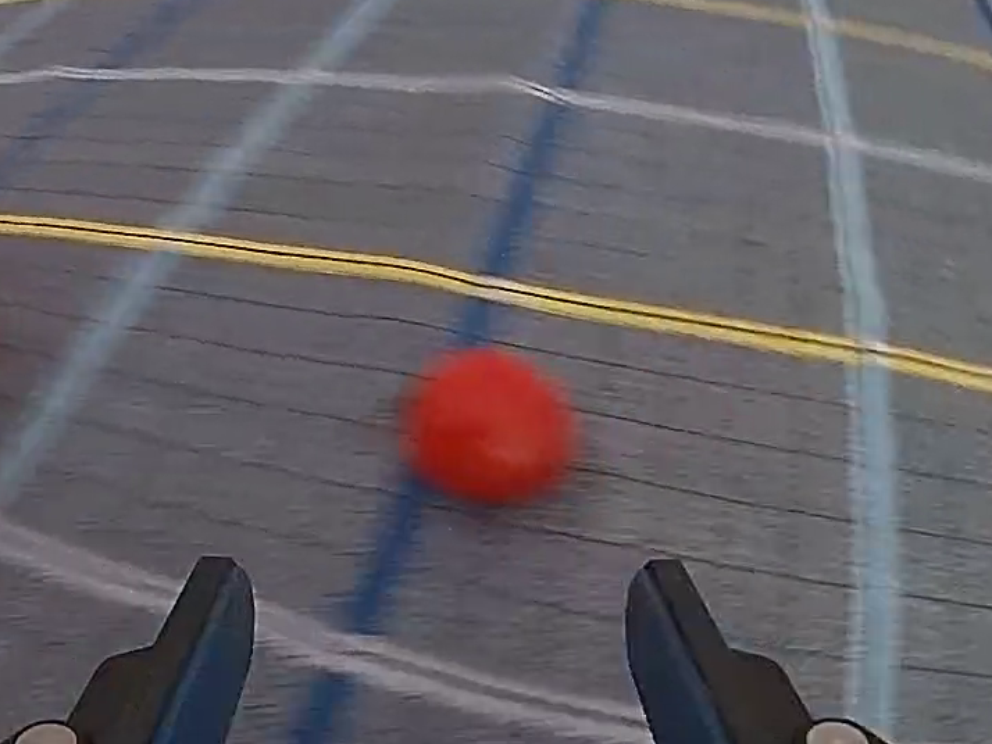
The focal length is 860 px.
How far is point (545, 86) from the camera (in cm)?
30.5
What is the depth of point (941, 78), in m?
0.307
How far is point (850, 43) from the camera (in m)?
0.327
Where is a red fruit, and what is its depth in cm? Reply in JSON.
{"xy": [485, 426], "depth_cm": 16.9}
